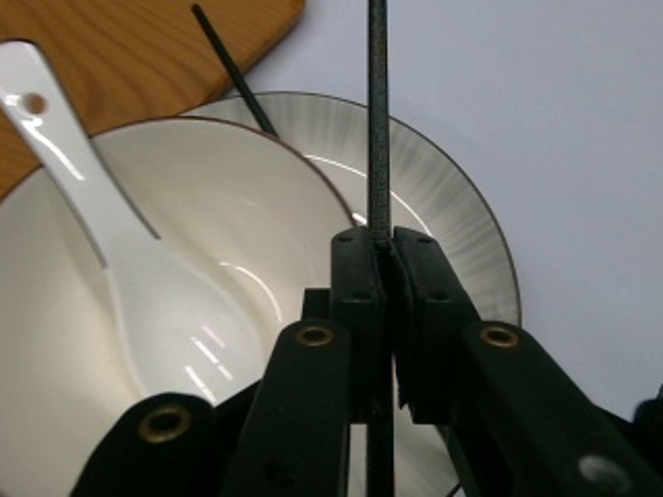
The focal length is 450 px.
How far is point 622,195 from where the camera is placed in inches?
8.60

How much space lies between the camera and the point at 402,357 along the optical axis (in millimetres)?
84

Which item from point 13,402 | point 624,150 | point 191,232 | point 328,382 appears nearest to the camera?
point 328,382

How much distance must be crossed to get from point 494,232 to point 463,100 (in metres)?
0.095

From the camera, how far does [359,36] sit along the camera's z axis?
9.90 inches

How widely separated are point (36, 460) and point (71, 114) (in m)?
0.096

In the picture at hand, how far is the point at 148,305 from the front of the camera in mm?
149

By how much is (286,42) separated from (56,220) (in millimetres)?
163

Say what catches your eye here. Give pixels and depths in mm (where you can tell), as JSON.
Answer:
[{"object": "bowl", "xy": [17, 342], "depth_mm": 131}, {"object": "black chopstick", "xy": [378, 114]}]

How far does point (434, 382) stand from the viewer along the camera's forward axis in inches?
3.12

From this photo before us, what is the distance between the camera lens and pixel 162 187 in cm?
15.5

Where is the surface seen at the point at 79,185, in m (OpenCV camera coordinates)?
(-0.074, -0.019, 0.134)

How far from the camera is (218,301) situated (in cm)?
15.8

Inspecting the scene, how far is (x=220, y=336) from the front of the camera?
15.7 centimetres

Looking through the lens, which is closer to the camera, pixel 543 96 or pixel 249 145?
pixel 249 145

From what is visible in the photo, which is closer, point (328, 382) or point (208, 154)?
point (328, 382)

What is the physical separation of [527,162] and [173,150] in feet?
0.556

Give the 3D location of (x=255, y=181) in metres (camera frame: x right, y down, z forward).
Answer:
(-0.026, -0.023, 0.153)
